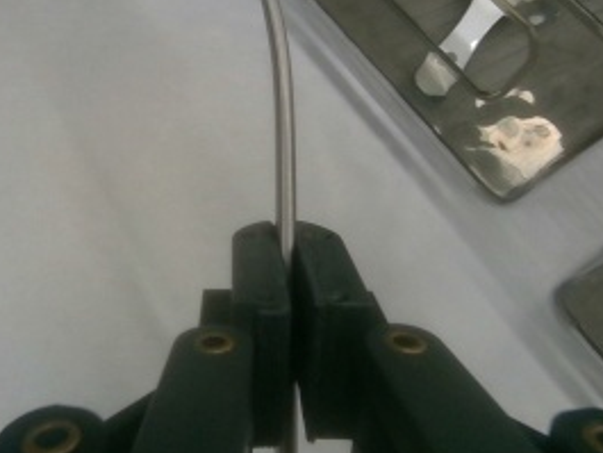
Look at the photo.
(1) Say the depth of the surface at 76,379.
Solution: The camera is 14.0cm from the surface at 76,379.
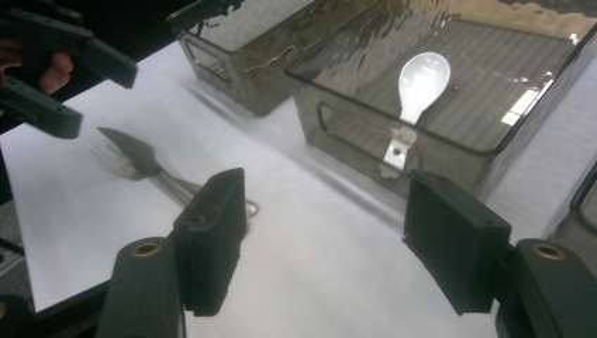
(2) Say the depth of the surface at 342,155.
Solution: The camera is 24.7cm from the surface at 342,155.
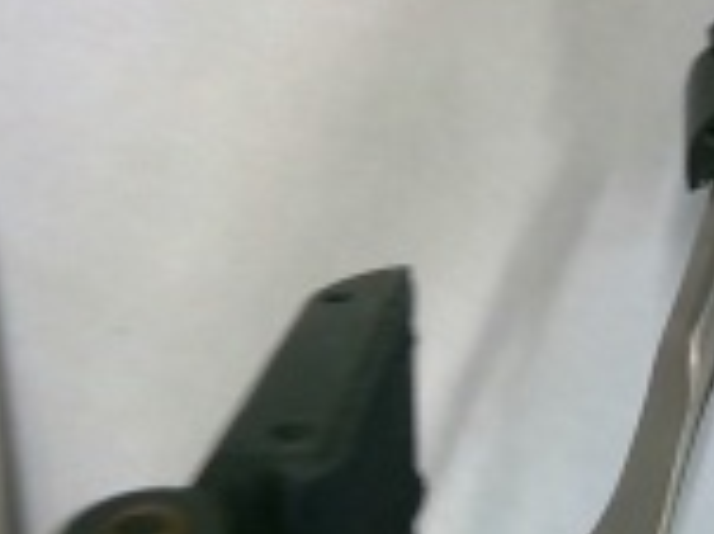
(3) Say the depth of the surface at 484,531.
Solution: The camera is 18.1cm from the surface at 484,531.
